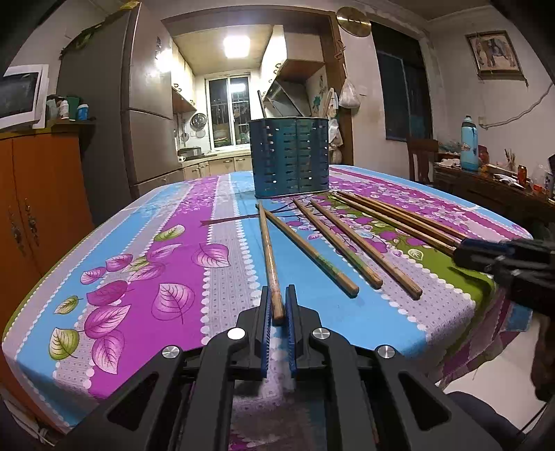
Which of the tablecloth at pixel (222,243) and point (293,353) is the camera farther from? Reply in plain English.
=> The tablecloth at pixel (222,243) sits farther back.
Roughly how far is point (427,299) from the tablecloth at pixel (222,243) in the actual scene? Reply in plain English.
=> Just about 19.2 cm.
camera to point (427,299) distance pls
Reply in plain English.
=> Close to 11.3 cm.
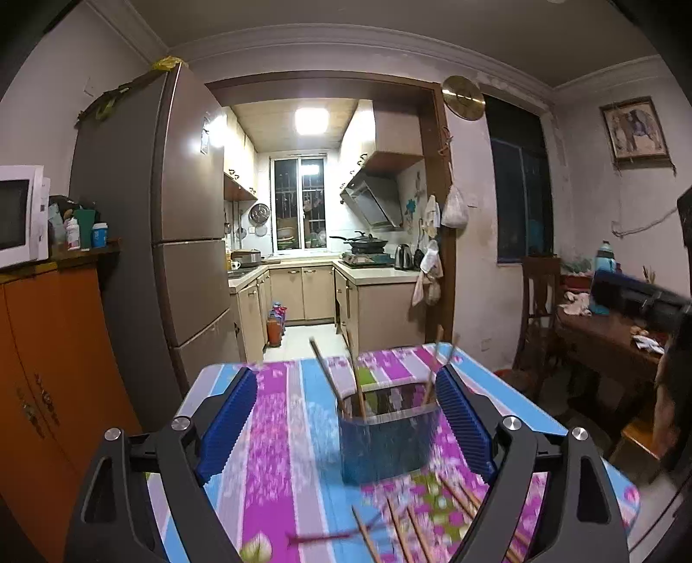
Which of the holder at pixel (388,446) and point (497,422) is the camera farther from? Reply in plain English.
=> The holder at pixel (388,446) sits farther back.
Roughly how far is the holder at pixel (388,446) from point (482,146) in the actual scene? Reply in plain English.
=> Just about 185.5 cm.
camera to point (233,94) distance pls
Reply in plain English.
=> Close to 123.1 cm.
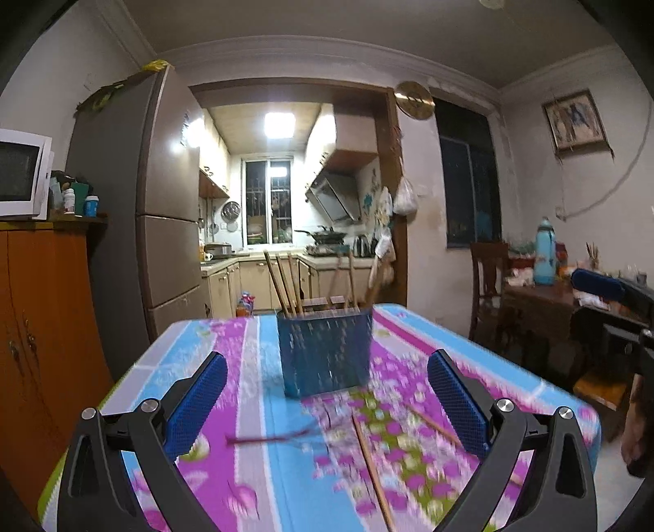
Which of point (314,165) and the blue holder at pixel (325,352) is the camera farther from? Reply in plain English.
=> Point (314,165) sits farther back.
Roughly how far is point (314,165) from the worktop at pixel (254,409) in the actual scene? Reply in plain English.
=> Just about 266.1 cm.
camera to the worktop at pixel (254,409) distance pls
Reply in plain English.
=> Close to 33.1 cm.
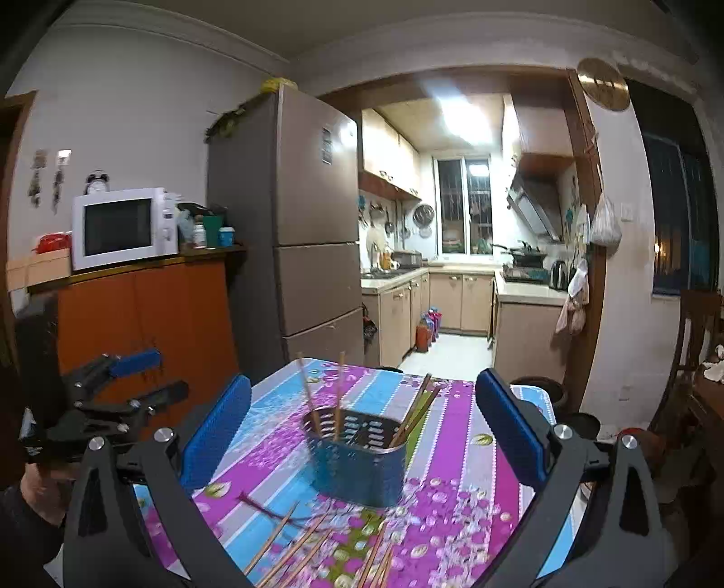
Which of point (503,295) and the tall fridge at pixel (312,226) is the camera farther from? Reply in plain English.
=> Point (503,295) sits farther back.
Roughly how far is point (503,295) from the tall fridge at pixel (312,226) in the actual scene? Reply in plain English.
=> Just about 114.7 cm.
camera to point (422,313) distance pls
Reply in plain English.
=> Close to 291.5 cm.
